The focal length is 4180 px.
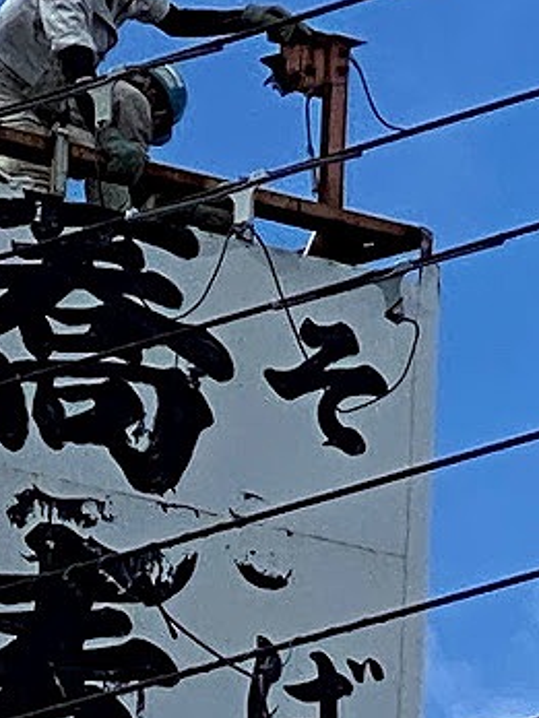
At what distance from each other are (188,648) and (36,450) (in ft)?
3.14

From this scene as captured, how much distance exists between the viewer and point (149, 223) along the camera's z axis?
54.8ft

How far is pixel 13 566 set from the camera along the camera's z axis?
15.7 meters

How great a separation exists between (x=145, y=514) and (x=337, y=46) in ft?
8.33

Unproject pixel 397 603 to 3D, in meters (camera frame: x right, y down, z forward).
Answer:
(0.50, 0.96, 16.41)

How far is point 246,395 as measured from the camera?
16549 mm

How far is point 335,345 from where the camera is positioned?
16886 millimetres

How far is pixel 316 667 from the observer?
1629cm

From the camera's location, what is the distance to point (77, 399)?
16.2 meters

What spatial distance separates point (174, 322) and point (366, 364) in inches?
34.3

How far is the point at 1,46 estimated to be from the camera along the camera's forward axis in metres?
16.9

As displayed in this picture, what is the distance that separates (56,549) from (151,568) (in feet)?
1.26

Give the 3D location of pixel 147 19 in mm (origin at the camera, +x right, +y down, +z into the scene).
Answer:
(-505, -1407, 17288)

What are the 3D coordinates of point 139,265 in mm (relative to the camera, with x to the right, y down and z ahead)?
(-515, -372, 16539)

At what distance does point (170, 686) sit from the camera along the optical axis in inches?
621

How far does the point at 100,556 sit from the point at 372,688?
1306mm

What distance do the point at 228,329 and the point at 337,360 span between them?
1.67 ft

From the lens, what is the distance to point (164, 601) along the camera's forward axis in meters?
15.9
